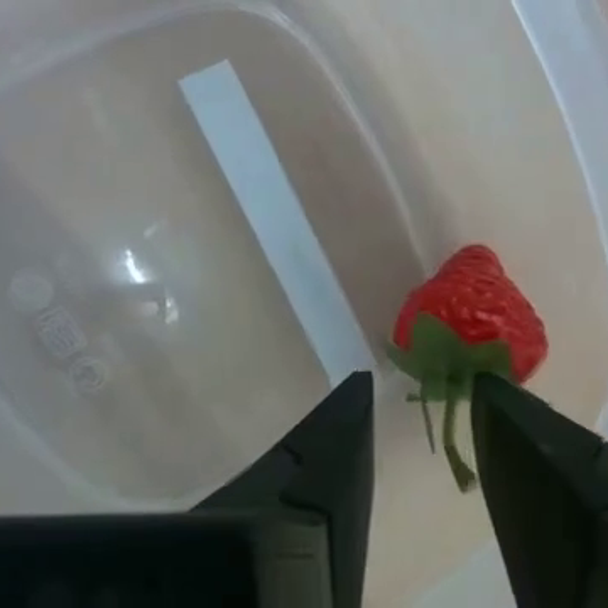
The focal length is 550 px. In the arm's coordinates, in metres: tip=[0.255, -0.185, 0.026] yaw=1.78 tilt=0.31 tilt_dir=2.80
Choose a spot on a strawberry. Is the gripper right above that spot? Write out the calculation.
Strawberry: at (466, 326)
Spot straight below the gripper: (420, 380)
Offset right in the picture ≈ 0.008 m
Offset up in the picture ≈ 0.013 m
Picture right, in the arm's axes = (cos(yaw), sin(yaw)) = (cos(1.78), sin(1.78)) = (-0.208, 0.978)
Picture up, in the arm's axes = (-sin(yaw), cos(yaw)) = (-0.978, -0.208)
Move = offset right × picture right + offset up × picture up = 0.008 × (-0.208, 0.978) + 0.013 × (-0.978, -0.208) = (-0.014, 0.005) m
New position = tip + move = (0.255, -0.185) + (-0.014, 0.005) = (0.241, -0.180) m
Distance to move = √((-0.014)² + 0.005²) = 0.015 m
Lined up (within 0.02 m)? 0.015 < 0.02, so yes
